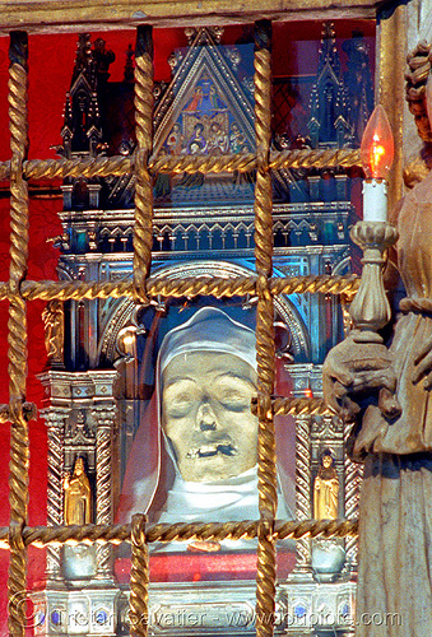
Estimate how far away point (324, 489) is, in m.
5.08
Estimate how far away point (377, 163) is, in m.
4.32
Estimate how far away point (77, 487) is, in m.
5.04
